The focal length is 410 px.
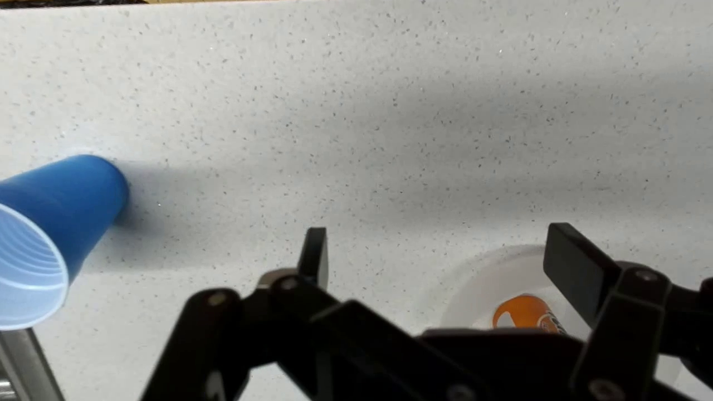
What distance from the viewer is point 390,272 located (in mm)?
386

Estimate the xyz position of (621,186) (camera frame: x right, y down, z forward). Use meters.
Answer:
(0.230, -0.008, 0.358)

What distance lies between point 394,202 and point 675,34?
0.250 m

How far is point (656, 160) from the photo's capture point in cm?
35.0

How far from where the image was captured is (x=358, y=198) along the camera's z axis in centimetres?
35.4

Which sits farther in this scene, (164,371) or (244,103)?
(244,103)

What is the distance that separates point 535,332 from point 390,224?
272 millimetres

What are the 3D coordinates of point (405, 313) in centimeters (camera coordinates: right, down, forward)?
(4.5, 11.8, 40.6)

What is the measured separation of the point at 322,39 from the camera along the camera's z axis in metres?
0.301

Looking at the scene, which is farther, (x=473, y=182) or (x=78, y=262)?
(x=473, y=182)

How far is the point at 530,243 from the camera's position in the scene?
1.244 ft

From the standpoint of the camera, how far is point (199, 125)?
1.060 feet

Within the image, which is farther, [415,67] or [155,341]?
[155,341]

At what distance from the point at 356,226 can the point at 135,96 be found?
0.677 ft

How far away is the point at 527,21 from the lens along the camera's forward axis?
0.301m

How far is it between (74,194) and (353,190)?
201mm

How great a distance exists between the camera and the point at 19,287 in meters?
0.275

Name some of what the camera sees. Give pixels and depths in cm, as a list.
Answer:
- can [522,312]: 37.9 cm
- bowl [473,287]: 39.6 cm
